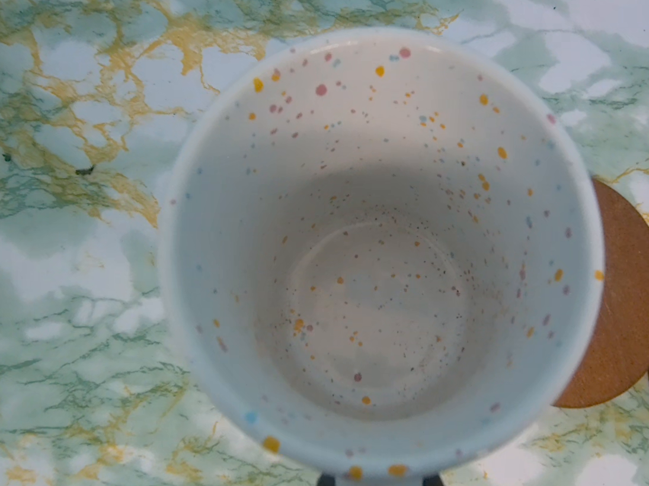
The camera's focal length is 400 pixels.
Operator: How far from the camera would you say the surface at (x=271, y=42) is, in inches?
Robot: 9.0 in
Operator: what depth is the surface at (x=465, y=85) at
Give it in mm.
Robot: 77 mm
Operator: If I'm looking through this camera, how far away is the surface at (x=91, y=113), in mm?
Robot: 229 mm
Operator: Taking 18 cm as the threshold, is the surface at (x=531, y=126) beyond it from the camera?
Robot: no
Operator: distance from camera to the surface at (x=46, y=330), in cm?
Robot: 20.9 cm
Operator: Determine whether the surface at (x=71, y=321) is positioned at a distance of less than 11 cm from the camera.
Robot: no
